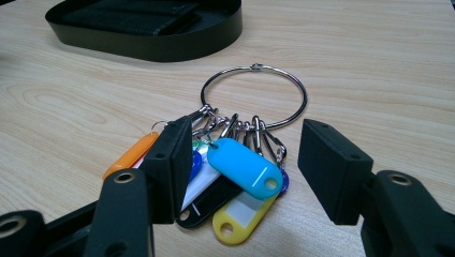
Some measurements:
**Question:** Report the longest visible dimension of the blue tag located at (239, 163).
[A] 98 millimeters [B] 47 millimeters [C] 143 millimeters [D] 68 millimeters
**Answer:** [B]

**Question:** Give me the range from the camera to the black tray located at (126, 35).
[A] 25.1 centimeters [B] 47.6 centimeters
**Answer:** [A]

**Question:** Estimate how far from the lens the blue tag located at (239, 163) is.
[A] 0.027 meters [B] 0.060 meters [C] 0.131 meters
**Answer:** [C]

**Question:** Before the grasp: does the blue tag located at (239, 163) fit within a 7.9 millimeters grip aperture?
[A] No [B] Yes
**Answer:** [A]

